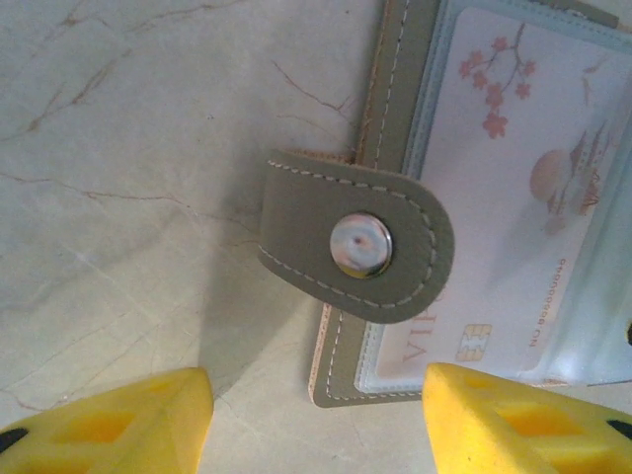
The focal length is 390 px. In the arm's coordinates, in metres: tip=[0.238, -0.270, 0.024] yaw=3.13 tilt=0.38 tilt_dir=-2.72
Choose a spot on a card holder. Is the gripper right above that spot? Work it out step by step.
Card holder: at (395, 148)
Where the gripper would land: (311, 380)
Gap right in the image ≈ 0.019 m
Gap up in the image ≈ 0.054 m
Image right, in the arm's axes = (cos(yaw), sin(yaw)) = (cos(3.13), sin(3.13)) = (-1.000, 0.012)
Image up, in the arm's axes = (-sin(yaw), cos(yaw)) = (-0.012, -1.000)
Move = gap right * image right + gap up * image up = 0.019 * (-1.000, 0.012) + 0.054 * (-0.012, -1.000) = (-0.020, -0.054) m
Target = tip + move = (0.238, -0.270) + (-0.020, -0.054) = (0.218, -0.324) m
Distance to move = sqrt((-0.020)^2 + (-0.054)^2) = 0.058 m
Lined up (within 0.02 m)? 0.058 >= 0.02, so no
